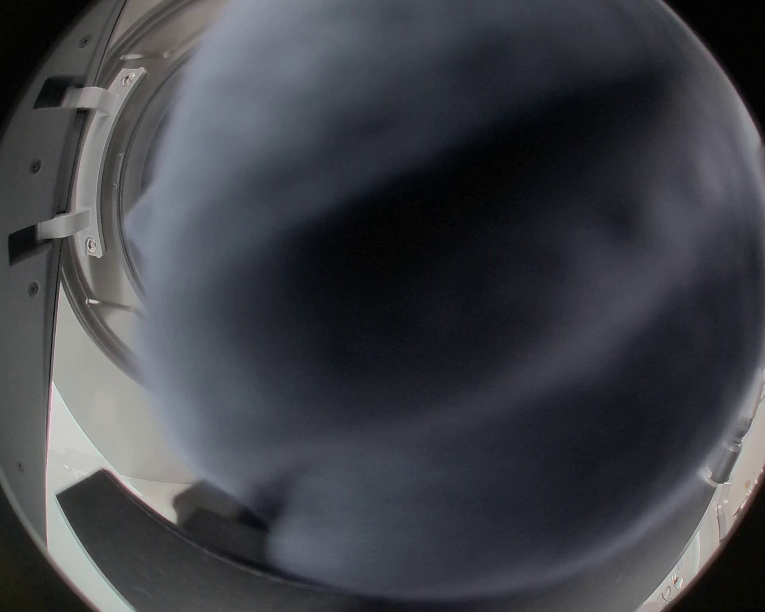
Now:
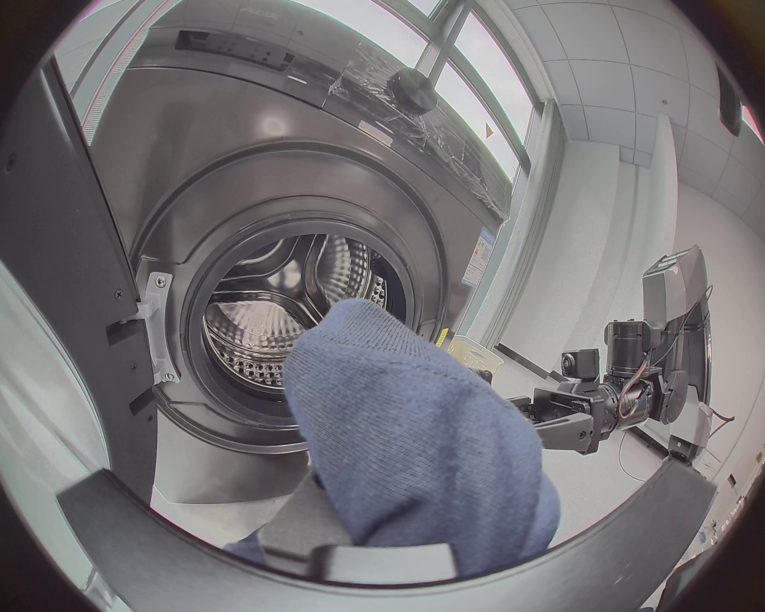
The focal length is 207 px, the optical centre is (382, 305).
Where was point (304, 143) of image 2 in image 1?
out of view
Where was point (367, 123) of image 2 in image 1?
out of view
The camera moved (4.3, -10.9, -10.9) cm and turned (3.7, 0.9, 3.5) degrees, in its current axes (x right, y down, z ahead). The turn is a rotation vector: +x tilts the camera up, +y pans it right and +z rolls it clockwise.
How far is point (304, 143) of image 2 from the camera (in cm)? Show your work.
In image 1: out of view, so can't triangulate
Depth ≈ 15.6 cm
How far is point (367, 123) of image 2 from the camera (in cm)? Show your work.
In image 1: out of view, so can't triangulate
Depth ≈ 17.1 cm
